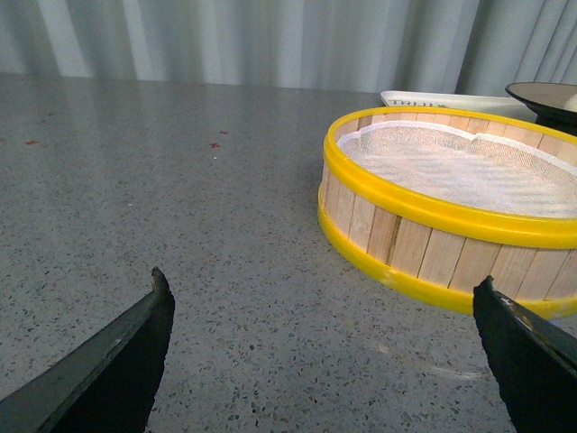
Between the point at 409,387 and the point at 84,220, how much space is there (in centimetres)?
25.6

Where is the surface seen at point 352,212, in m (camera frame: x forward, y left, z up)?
(0.233, -0.042, 0.006)

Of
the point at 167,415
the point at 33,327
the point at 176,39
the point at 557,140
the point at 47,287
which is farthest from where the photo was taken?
the point at 176,39

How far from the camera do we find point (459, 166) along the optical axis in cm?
33.2

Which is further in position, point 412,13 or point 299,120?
point 412,13

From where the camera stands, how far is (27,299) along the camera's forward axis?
206 mm

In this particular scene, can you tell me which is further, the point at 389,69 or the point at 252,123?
the point at 389,69

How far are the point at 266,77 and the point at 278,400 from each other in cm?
67.7

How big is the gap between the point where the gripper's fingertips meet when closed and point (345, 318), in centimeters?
11.2

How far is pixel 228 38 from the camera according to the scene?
2.216 ft

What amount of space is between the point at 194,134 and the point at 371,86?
0.412 m

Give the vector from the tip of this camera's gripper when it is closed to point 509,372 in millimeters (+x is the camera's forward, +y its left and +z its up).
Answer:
(-17, -44, -14)

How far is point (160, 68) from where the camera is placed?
0.709 m

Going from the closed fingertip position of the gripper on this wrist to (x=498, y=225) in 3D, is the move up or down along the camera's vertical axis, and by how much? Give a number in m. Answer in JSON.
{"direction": "up", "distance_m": 0.020}

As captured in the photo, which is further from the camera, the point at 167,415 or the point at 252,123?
the point at 252,123

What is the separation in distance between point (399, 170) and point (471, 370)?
0.183 metres

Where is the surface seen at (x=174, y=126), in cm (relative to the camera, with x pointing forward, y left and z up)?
(48.1, 15.3, 12.7)

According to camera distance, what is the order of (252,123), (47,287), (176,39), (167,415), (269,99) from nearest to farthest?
(167,415) → (47,287) → (252,123) → (269,99) → (176,39)

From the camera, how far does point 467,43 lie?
674 mm

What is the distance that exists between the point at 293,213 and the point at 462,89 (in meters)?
0.607

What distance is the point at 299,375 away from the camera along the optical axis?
0.173 metres

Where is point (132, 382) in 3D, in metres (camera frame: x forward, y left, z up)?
(0.078, 0.034, -0.035)

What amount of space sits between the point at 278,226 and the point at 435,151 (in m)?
0.188

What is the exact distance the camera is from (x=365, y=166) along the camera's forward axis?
31.6cm

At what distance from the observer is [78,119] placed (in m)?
0.491

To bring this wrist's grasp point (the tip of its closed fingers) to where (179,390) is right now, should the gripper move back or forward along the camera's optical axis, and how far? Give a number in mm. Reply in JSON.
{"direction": "forward", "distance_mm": 62}

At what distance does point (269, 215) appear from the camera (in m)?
0.298
